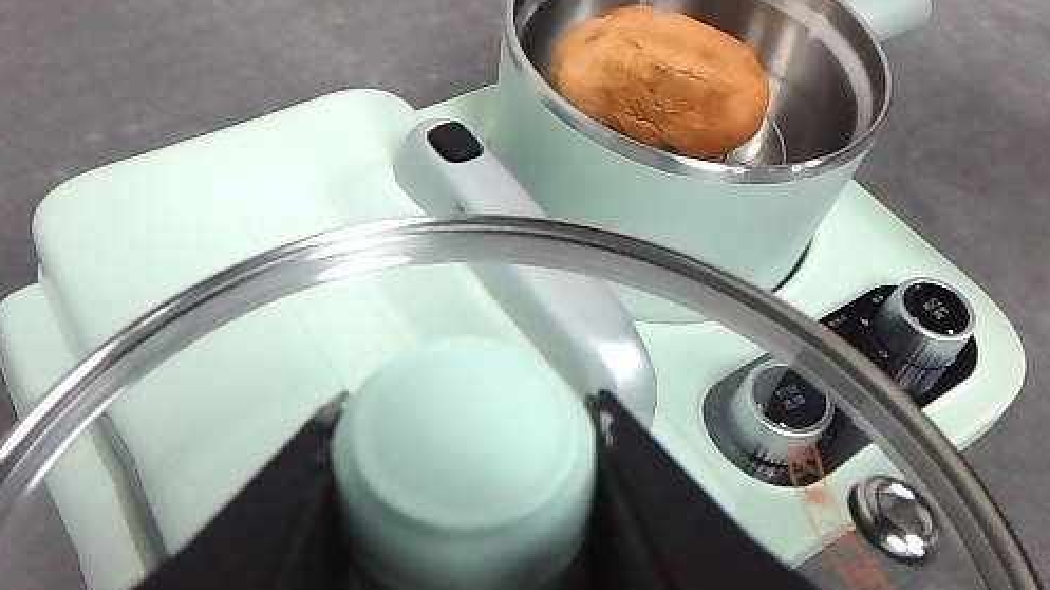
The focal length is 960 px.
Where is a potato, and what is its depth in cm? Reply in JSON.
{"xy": [660, 77], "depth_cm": 39.4}
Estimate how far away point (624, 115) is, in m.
0.396
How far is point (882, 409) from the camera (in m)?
0.158
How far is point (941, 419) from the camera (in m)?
0.383
